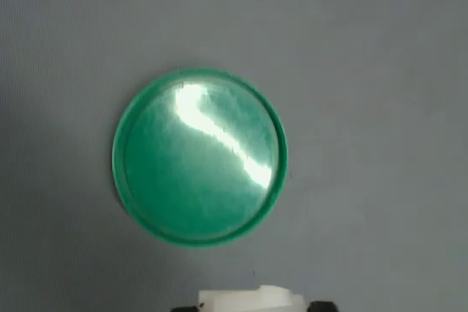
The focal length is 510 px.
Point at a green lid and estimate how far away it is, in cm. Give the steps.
Pixel: (199, 150)
Edge pixels: (200, 69), (200, 245)
Size in the image = 245 - 69 = 176 px
Physical size ~ 8.8 cm
Distance = focal length * physical size / size in the image = 510 * 8.8 / 176 = 25.5 cm
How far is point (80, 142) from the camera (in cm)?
25.0
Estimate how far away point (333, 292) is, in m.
0.284
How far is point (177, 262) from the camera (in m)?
0.268
